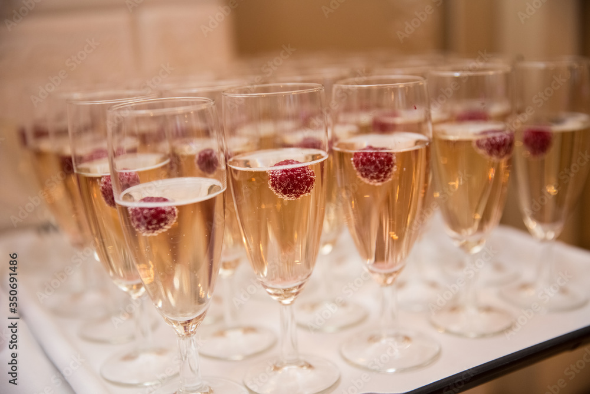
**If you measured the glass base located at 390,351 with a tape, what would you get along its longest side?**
6.1 cm

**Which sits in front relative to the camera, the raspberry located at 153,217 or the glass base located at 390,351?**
The raspberry

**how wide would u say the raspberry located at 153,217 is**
2.0 cm

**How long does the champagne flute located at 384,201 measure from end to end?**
17.1 cm

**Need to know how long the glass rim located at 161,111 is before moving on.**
5.6 cm

